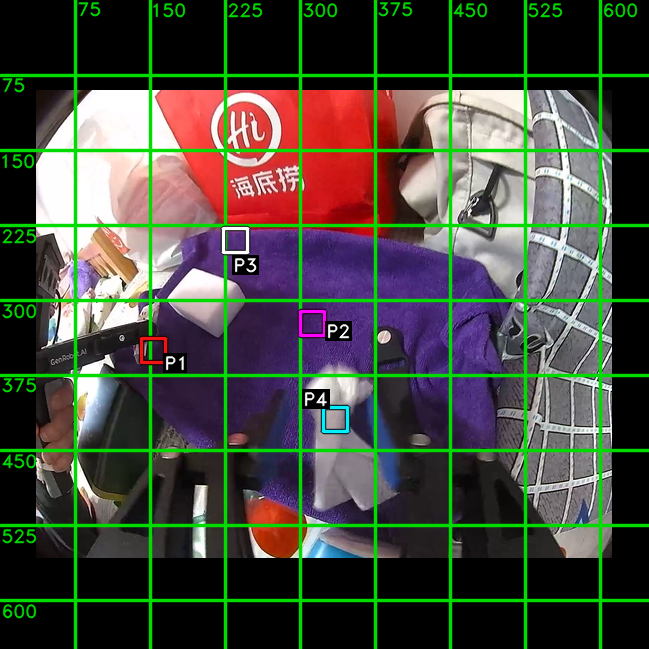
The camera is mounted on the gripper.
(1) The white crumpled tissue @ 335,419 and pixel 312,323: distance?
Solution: Looks like 8.9 centimeters.
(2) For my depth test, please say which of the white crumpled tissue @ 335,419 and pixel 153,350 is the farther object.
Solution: Pixel 153,350.
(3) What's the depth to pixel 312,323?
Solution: It's roughly 19.1 centimeters from the lens.
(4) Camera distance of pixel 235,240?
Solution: 25.3 centimeters or so.
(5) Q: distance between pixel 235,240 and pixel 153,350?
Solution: I get 15.9 centimeters.
